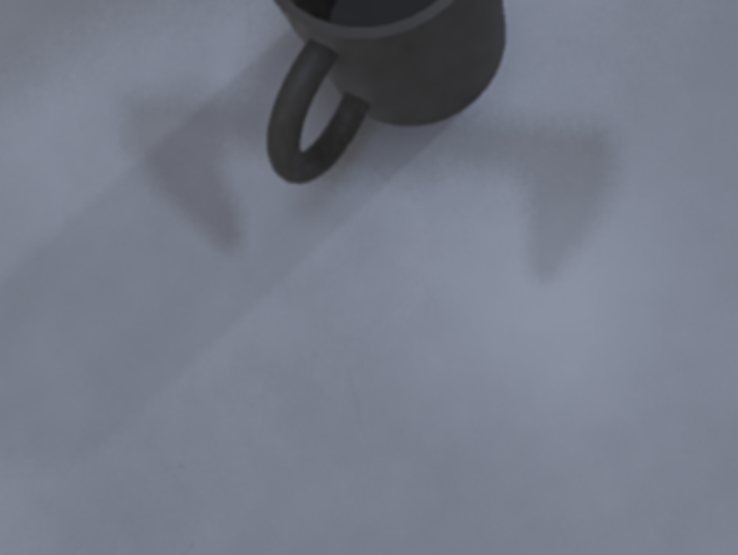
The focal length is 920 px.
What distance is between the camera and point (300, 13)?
0.24 meters

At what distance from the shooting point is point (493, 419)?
0.30 m

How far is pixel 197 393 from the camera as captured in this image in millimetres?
324

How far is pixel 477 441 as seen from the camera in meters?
0.30

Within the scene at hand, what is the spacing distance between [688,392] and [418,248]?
101mm

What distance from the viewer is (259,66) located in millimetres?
334

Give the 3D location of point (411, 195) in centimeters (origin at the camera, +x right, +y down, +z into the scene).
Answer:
(1.5, -2.9, 31.8)

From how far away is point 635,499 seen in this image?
0.29 m

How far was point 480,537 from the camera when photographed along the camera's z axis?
0.30m

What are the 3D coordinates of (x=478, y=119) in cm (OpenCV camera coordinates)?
(3.8, -5.5, 31.6)

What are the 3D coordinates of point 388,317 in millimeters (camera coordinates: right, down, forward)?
(7, 14, 315)

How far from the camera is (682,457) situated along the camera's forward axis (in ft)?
0.95

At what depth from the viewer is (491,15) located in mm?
273
